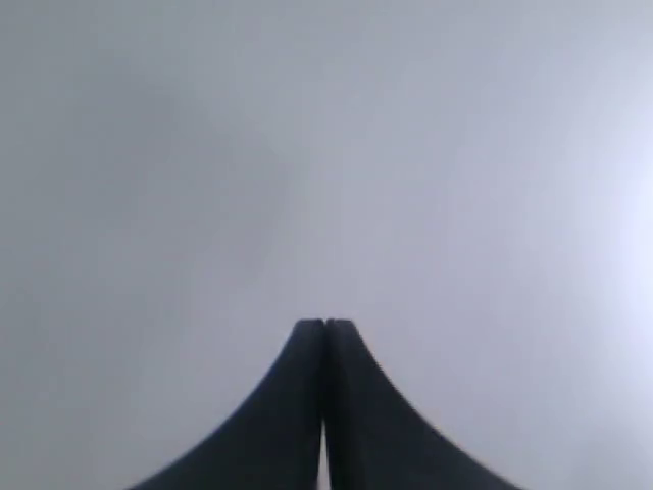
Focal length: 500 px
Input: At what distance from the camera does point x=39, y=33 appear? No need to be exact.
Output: ~33 cm
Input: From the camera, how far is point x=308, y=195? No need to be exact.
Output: ~35 cm
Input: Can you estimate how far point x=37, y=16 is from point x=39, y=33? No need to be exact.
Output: ~1 cm
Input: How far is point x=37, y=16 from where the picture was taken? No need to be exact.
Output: ~33 cm
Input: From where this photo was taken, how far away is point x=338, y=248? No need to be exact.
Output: ~36 cm
